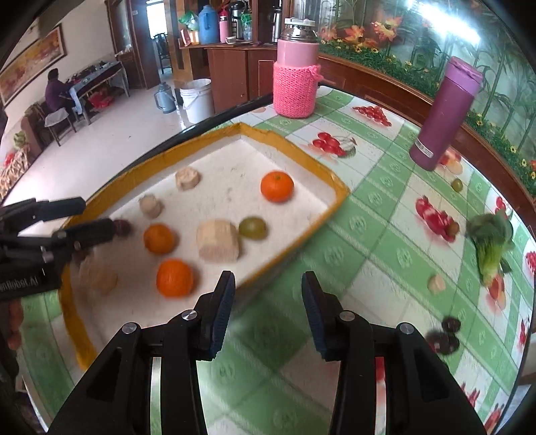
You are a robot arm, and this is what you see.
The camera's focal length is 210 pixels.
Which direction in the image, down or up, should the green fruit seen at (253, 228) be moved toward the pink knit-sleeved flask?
Up
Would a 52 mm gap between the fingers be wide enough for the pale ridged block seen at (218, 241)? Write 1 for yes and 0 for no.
1
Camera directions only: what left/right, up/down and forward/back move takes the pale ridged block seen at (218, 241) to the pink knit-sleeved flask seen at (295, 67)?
Right by 84 mm; up by 255 mm; forward by 85 mm
